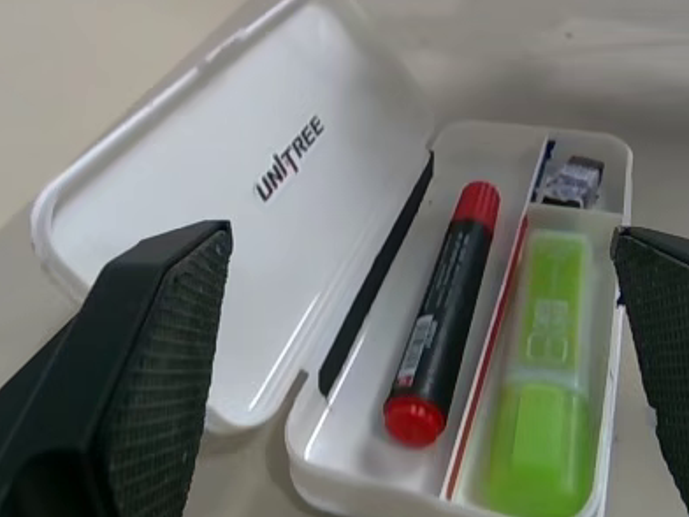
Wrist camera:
distance the spot at pixel column 426, row 201 and the spot at pixel column 266, row 385
Give it in centimeters. Digits only.
=> 11.8
Is the spot at pixel column 561, row 502 nearer the camera than the spot at pixel column 426, row 201, or is it the reverse?
=> spot at pixel column 561, row 502
For this image, determine the depth of the spot at pixel column 422, row 146. Give it in centimeters. Digits only.
=> 33.2
Pick the nearer of the spot at pixel column 266, row 385 and the spot at pixel column 631, row 125.
=> spot at pixel column 266, row 385
Tell me the distance from the camera to the spot at pixel column 125, row 139. Give it in centimeters. Digits only.
=> 20.0
depth from camera for the spot at pixel column 452, row 459
Give it in centimeters. Digits only.
=> 20.3
